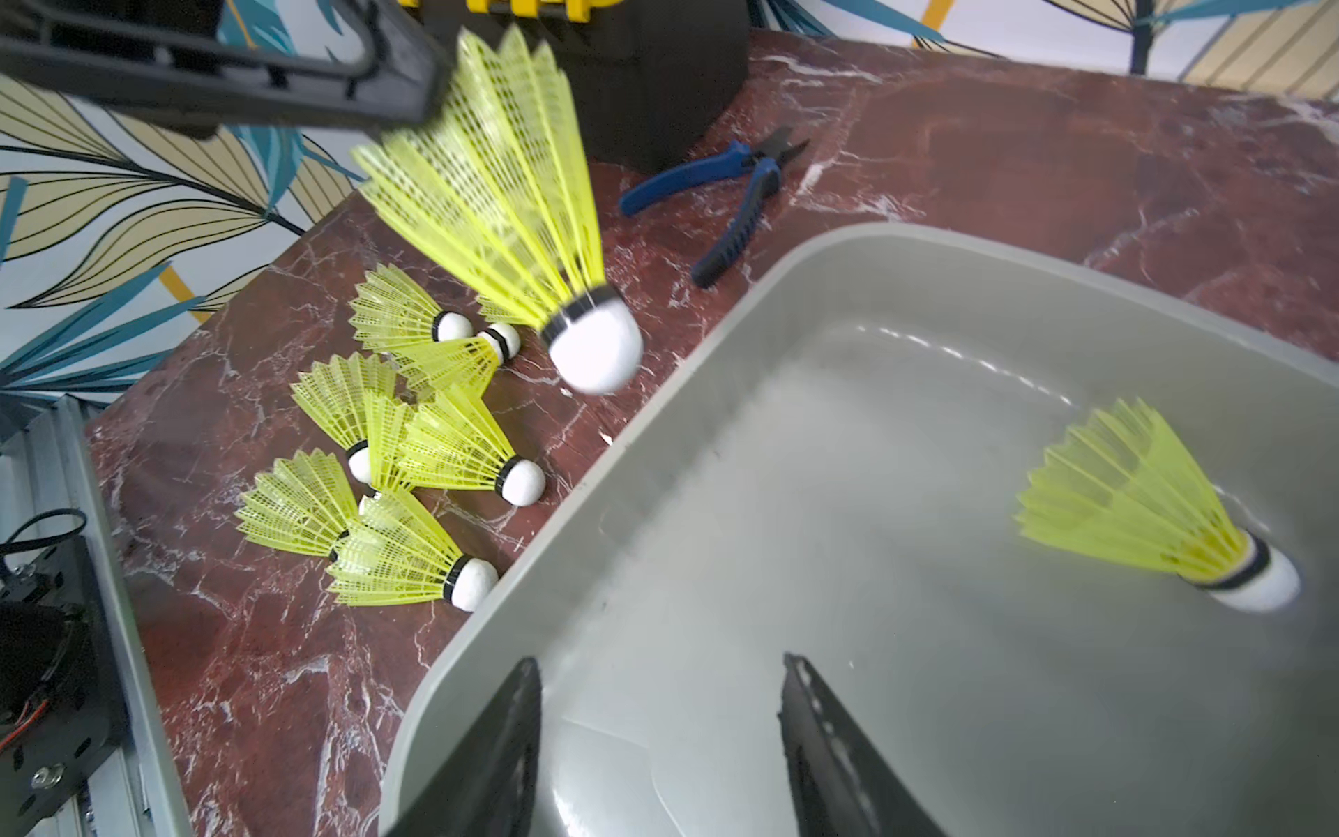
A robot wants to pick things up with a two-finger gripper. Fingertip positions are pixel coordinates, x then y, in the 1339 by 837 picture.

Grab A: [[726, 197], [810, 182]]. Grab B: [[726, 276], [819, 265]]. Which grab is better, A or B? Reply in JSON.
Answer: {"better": "A", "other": "misses"}

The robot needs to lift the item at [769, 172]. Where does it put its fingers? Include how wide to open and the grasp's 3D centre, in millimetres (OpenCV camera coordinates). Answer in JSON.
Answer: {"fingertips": [[737, 193], [794, 179]], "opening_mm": 43, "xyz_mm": [83, -162, 361]}

